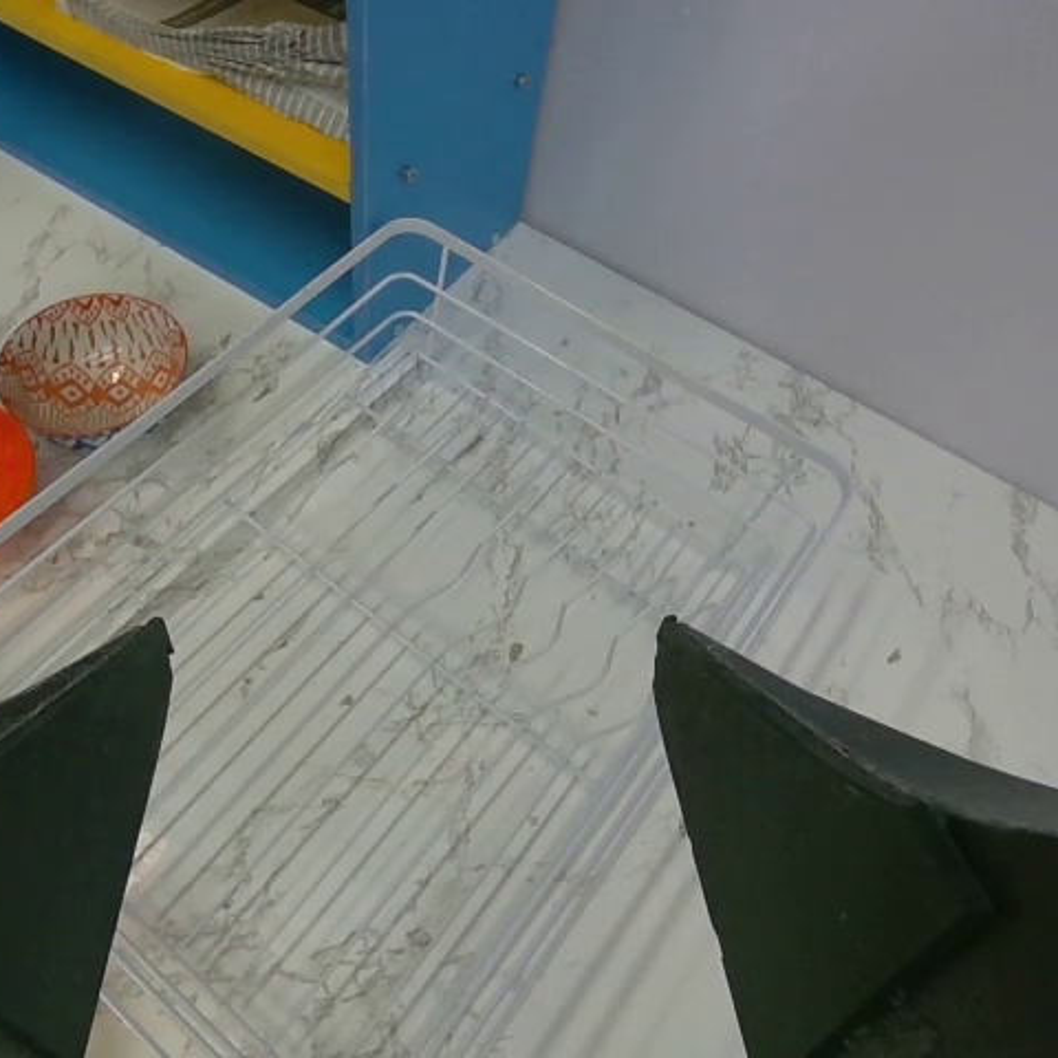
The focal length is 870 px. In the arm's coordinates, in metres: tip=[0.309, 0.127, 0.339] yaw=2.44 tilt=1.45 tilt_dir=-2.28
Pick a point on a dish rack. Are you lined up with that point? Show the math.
Dish rack: at (413, 563)
Spot straight below the gripper: (379, 943)
Offset right in the picture ~ 0.017 m
Offset up in the picture ~ 0.214 m
Picture right, in the arm's axes = (cos(yaw), sin(yaw)) = (cos(2.44), sin(2.44)) = (-0.764, 0.645)
Picture up, in the arm's axes = (-sin(yaw), cos(yaw)) = (-0.645, -0.764)
Move = offset right * picture right + offset up * picture up = 0.017 * (-0.764, 0.645) + 0.214 * (-0.645, -0.764) = (-0.151, -0.153) m
New position = tip + move = (0.309, 0.127) + (-0.151, -0.153) = (0.158, -0.026) m
Distance to move = sqrt((-0.151)**2 + (-0.153)**2) = 0.215 m
Lined up (within 0.02 m)? 0.215 >= 0.02, so no
